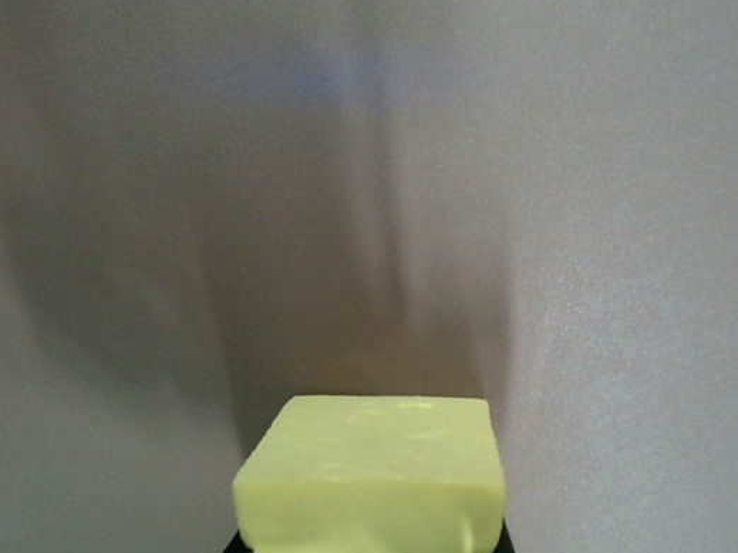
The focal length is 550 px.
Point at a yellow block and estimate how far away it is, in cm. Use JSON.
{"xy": [369, 498], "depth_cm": 12.3}
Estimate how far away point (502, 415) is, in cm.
17.6
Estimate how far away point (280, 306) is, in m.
0.168
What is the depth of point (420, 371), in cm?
17.3
